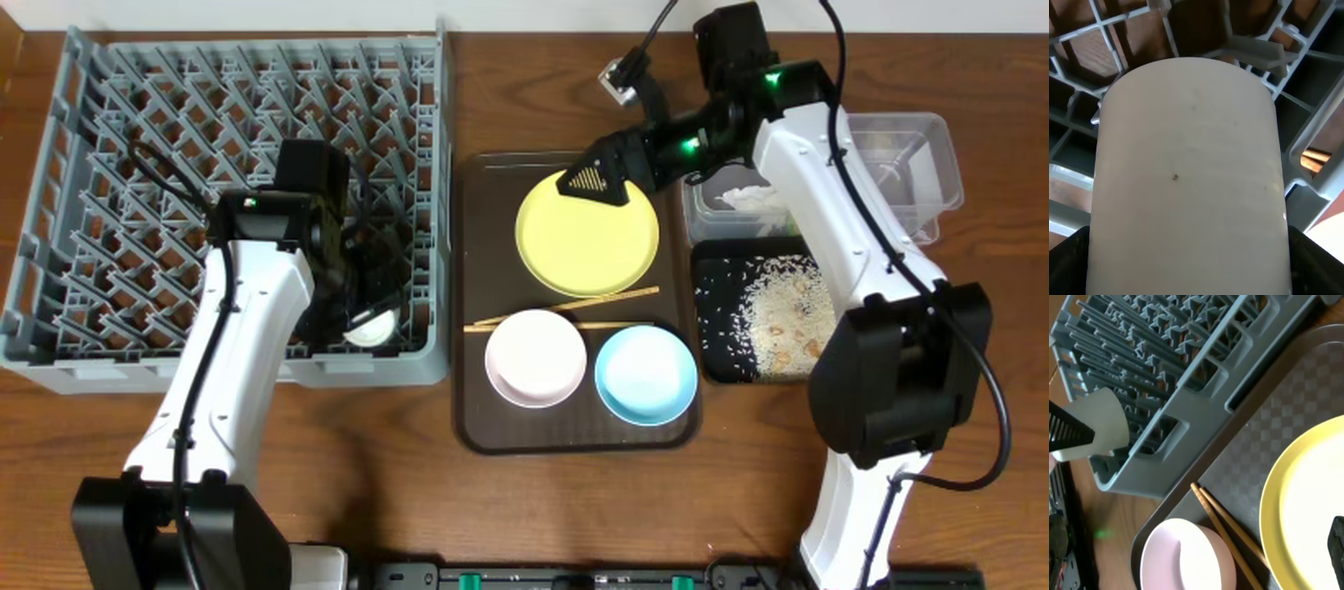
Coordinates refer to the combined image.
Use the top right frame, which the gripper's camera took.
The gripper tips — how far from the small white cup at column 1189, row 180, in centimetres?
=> 3.8 centimetres
